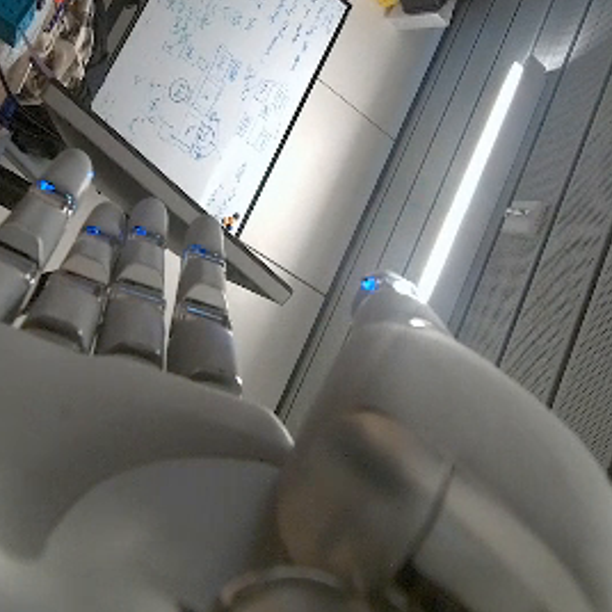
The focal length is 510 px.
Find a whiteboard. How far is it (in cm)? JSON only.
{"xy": [199, 99], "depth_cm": 214.3}
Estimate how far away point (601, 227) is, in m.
1.571
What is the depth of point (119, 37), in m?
2.046
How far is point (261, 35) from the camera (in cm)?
225.4
